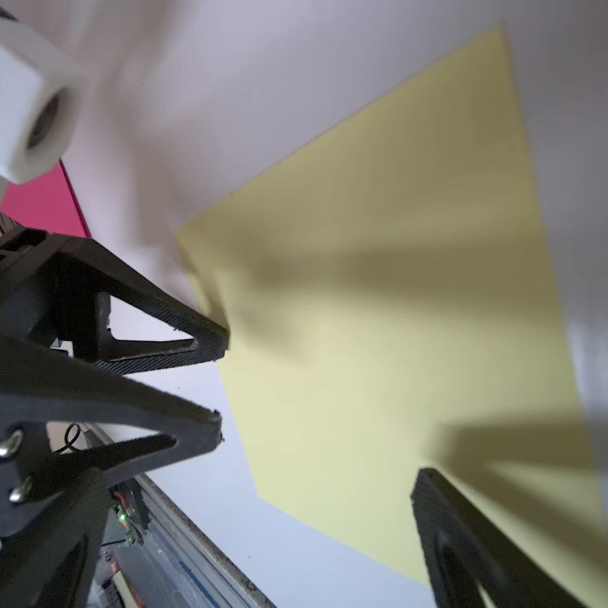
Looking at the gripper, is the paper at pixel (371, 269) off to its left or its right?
right
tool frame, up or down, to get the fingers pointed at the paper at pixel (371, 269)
up
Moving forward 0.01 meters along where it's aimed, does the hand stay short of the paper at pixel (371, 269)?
yes
